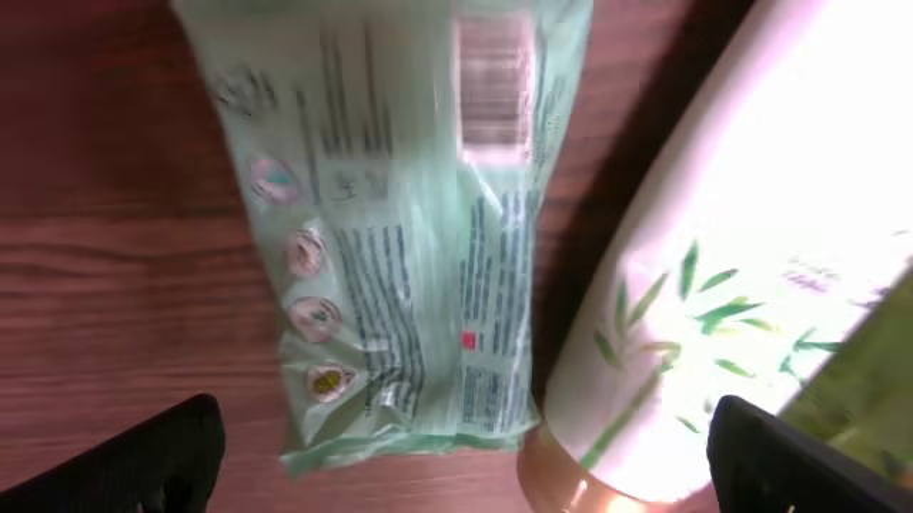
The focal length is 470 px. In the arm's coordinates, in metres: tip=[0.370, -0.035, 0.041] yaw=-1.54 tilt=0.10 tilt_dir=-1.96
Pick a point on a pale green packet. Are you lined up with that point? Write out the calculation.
Pale green packet: at (407, 244)
Going straight down, the gripper lands at: (446, 351)
Offset right in the picture ≈ -0.008 m
Offset up in the picture ≈ 0.028 m
Picture right, in the arm's axes = (cos(yaw), sin(yaw)) = (cos(-1.54), sin(-1.54)) = (0.031, -1.000)
Picture up, in the arm's axes = (-sin(yaw), cos(yaw)) = (1.000, 0.031)
Move = offset right * picture right + offset up * picture up = -0.008 * (0.031, -1.000) + 0.028 * (1.000, 0.031) = (0.028, 0.009) m
Goal = tip + move = (0.370, -0.035) + (0.028, 0.009) = (0.398, -0.026) m
Distance to move = sqrt(0.028^2 + 0.009^2) = 0.029 m
Lined up (within 0.02 m)? 0.029 >= 0.02, so no
